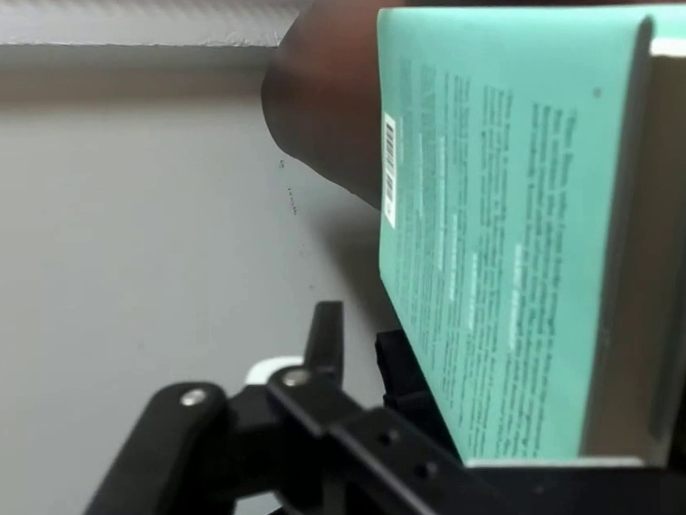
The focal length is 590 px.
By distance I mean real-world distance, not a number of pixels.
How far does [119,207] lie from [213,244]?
0.360 ft

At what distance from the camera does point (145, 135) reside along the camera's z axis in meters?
0.716

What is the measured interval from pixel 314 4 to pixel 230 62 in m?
0.260

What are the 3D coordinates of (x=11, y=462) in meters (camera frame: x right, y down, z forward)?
(-0.303, 0.188, 0.553)

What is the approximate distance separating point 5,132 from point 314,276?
0.374m

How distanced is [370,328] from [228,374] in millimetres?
175

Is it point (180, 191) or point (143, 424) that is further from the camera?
point (180, 191)

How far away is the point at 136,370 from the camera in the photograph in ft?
2.023

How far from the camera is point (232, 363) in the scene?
0.649 m

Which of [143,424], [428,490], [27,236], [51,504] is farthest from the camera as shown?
[27,236]

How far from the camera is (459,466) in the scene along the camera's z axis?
3.37 inches

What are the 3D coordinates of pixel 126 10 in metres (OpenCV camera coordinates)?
(-0.261, -0.298, 0.728)

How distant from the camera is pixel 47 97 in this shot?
0.691m

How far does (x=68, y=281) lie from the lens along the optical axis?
62.9 cm

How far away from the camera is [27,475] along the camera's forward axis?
1.817 ft

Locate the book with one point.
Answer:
(492,212)

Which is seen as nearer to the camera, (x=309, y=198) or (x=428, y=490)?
(x=428, y=490)

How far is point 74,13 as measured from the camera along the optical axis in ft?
2.303

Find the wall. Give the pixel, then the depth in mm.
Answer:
[73, 253], 641 mm
